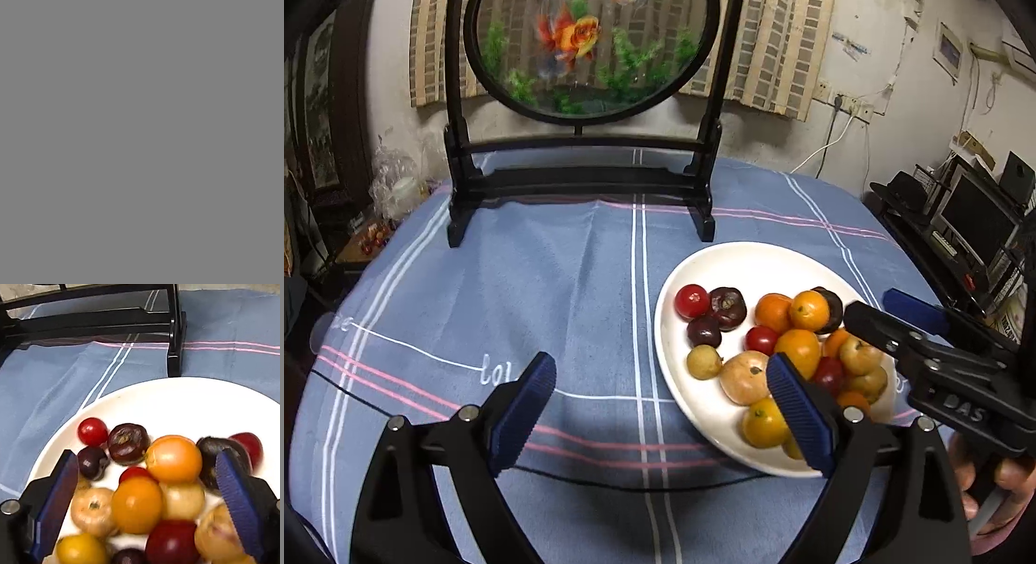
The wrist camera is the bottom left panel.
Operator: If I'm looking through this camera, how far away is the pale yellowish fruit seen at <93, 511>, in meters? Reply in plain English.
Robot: The distance between the lens and the pale yellowish fruit seen at <93, 511> is 0.182 m.
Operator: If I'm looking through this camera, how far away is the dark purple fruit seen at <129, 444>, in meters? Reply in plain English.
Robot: The distance between the lens and the dark purple fruit seen at <129, 444> is 0.240 m.
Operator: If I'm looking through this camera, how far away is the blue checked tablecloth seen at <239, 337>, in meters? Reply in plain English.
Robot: The distance between the lens and the blue checked tablecloth seen at <239, 337> is 0.373 m.
